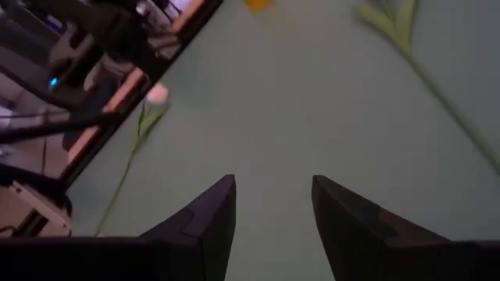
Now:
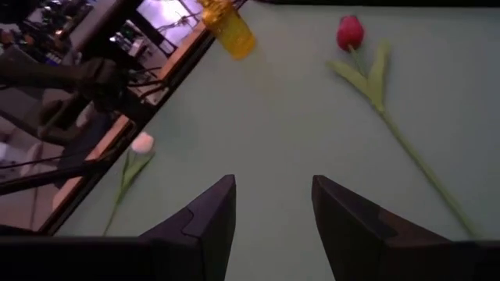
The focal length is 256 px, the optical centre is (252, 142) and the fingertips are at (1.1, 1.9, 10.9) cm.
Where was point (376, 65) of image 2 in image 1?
[405, 5]
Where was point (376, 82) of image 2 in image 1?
[405, 23]
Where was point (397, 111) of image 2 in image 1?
[424, 51]
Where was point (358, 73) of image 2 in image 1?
[384, 16]
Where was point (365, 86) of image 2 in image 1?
[392, 29]
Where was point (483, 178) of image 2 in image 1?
out of view
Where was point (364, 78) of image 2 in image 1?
[391, 21]
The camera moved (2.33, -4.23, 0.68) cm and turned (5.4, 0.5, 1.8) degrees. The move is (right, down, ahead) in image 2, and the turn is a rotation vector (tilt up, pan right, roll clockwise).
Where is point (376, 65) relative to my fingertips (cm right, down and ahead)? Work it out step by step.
Match in image 1: (405, 5)
Lens distortion: small
Without the rotation = (405, 5) rotated by (-5.4, -0.5, -1.8) degrees = (391, 31)
Shift in y = 31 − 65 = -34 px
Pixels from centre = 31 − 142 = -111 px
Depth = (focal length × move down − pixels from centre × move ahead) / shift = (256 × (-4.23) − (-111) × 0.68) / (-34) = (-1082.88 − (-75.48)) / (-34) = -1007.4 / (-34) = 29.6 cm
Right of the camera ≈ 14.5 cm
Down from the camera ≈ -9.0 cm
Offset = (right, down, depth) − fingertips = (14.5, -9.0, 29.6) − (1.1, 1.9, 10.9) = (13.4, -10.9, 18.7) cm
Between the fingers? no
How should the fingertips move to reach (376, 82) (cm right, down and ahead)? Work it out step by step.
Match in image 1: (405, 23)
Lens distortion: small
Without the rotation = (405, 23) rotated by (-5.4, -0.5, -1.8) degrees = (393, 47)
Shift in y = 47 − 82 = -35 px
Pixels from centre = 47 − 142 = -95 px
Depth = (focal length × move down − pixels from centre × move ahead) / shift = (256 × (-4.23) − (-95) × 0.68) / (-35) = (-1082.88 − (-64.6)) / (-35) = -1018.28 / (-35) = 29.1 cm
Right of the camera ≈ 14.3 cm
Down from the camera ≈ -6.9 cm
Offset = (right, down, depth) − fingertips = (14.3, -6.9, 29.1) − (1.1, 1.9, 10.9) = (13.2, -8.8, 18.2) cm
Between the fingers? no
